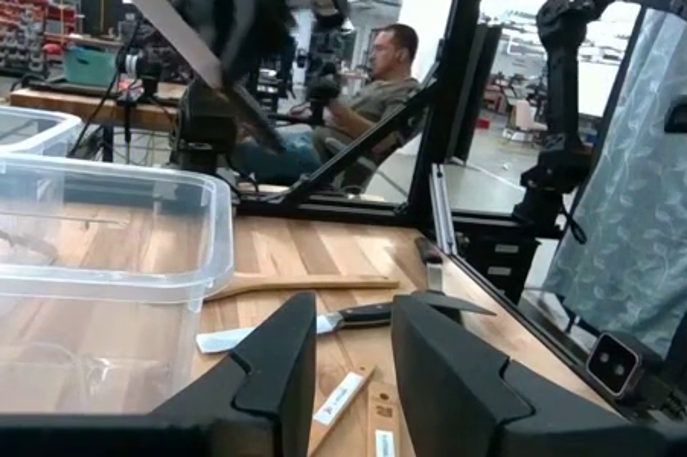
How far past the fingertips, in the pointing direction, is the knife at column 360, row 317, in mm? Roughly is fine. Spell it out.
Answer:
three hundred seventy-six millimetres
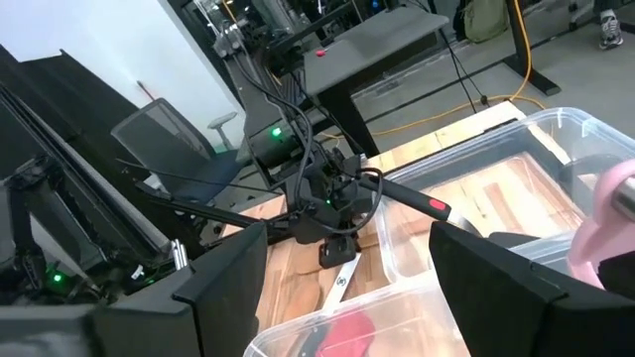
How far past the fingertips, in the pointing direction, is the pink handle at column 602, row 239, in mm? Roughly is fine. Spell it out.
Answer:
fifty-five millimetres
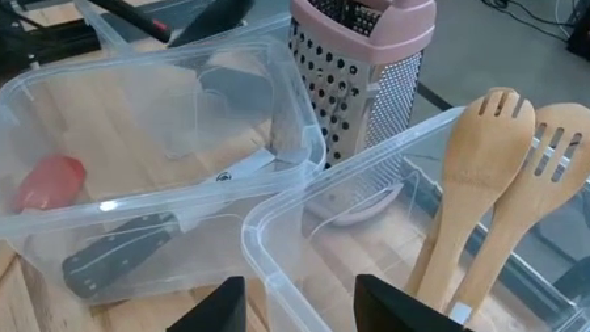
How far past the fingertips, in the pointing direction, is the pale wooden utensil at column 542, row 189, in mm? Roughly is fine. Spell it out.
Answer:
two hundred eight millimetres
